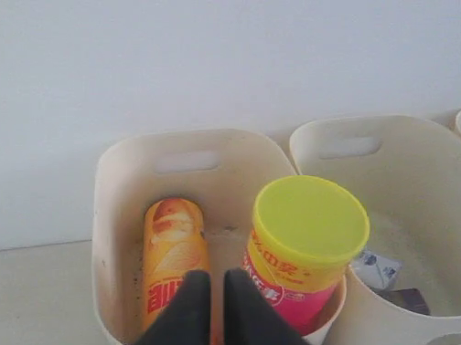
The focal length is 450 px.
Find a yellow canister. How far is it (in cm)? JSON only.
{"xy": [170, 256], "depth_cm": 42.0}
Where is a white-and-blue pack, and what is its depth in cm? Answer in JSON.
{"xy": [376, 268], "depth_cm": 43.6}
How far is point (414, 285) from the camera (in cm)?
48.6
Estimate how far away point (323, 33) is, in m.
0.41
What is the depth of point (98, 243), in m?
0.35
